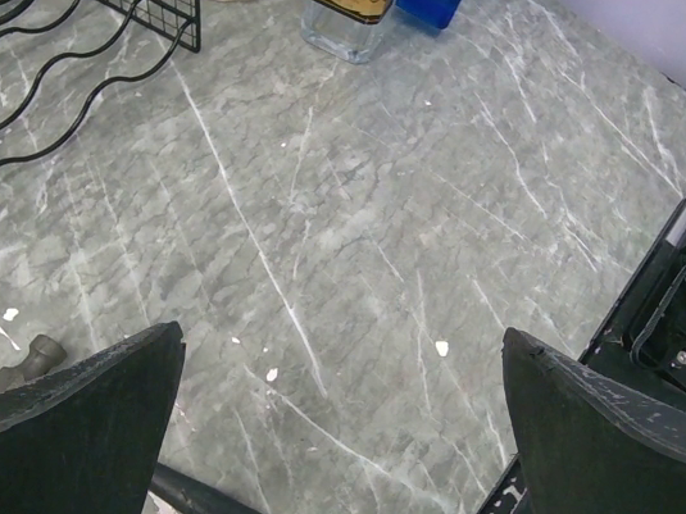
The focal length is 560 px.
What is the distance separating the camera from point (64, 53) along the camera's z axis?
0.377 metres

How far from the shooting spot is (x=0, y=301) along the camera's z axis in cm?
30.1

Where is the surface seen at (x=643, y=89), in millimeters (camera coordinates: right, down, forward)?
(299, -167, 541)

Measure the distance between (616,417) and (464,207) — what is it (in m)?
0.333

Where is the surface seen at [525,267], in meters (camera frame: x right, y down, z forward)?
(0.130, 0.007, 0.390)

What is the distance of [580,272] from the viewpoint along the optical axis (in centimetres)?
39.8

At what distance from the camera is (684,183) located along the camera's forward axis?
18.85 inches

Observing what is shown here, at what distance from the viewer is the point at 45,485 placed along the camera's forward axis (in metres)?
0.086

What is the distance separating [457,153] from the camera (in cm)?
43.6

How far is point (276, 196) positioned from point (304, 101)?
9.5 cm

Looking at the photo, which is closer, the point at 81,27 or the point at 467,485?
the point at 467,485

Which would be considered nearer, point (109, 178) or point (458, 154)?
point (109, 178)

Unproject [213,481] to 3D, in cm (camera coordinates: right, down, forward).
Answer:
(-6.5, 11.3, 27.6)

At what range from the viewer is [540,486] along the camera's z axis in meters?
0.115

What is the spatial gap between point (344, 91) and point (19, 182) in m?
0.238

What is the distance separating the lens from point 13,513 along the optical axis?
78mm

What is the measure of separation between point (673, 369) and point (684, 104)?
0.319 m

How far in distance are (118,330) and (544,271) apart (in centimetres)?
28.2

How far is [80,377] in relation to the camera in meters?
0.103

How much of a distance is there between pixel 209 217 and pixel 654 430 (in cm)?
31.1

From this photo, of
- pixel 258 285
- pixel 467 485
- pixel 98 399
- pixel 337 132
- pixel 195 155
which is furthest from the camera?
pixel 337 132

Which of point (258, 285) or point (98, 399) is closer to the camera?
point (98, 399)

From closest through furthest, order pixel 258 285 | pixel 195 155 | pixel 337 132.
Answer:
pixel 258 285
pixel 195 155
pixel 337 132
